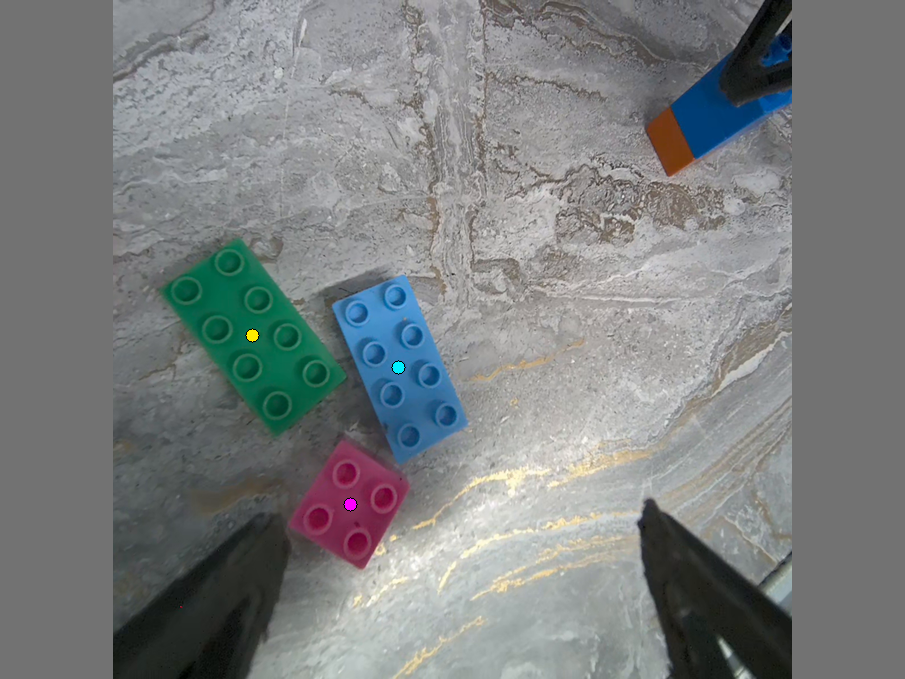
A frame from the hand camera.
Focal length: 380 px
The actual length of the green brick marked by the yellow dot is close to 63 millimeters.
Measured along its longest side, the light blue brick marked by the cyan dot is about 64 millimeters.
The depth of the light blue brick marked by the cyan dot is 151 millimeters.
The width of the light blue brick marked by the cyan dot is 31 millimeters.
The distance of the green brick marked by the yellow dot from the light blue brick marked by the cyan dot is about 54 millimeters.
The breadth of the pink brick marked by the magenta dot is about 32 millimeters.
